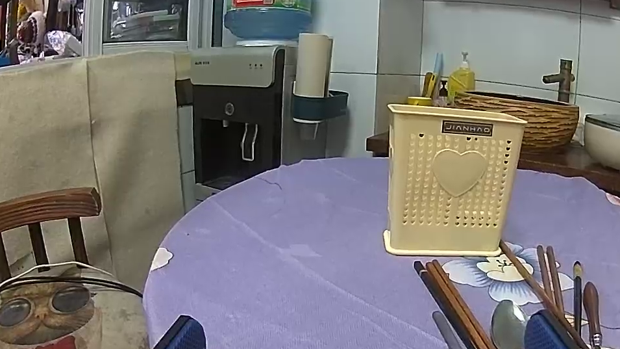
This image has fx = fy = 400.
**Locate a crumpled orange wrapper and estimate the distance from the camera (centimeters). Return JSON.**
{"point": null, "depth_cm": null}

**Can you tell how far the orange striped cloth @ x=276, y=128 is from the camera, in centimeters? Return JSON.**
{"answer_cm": null}

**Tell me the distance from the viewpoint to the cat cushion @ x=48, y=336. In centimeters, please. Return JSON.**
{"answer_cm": 36.1}

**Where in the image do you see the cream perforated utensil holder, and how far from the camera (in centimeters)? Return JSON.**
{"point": [454, 180], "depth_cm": 40.2}

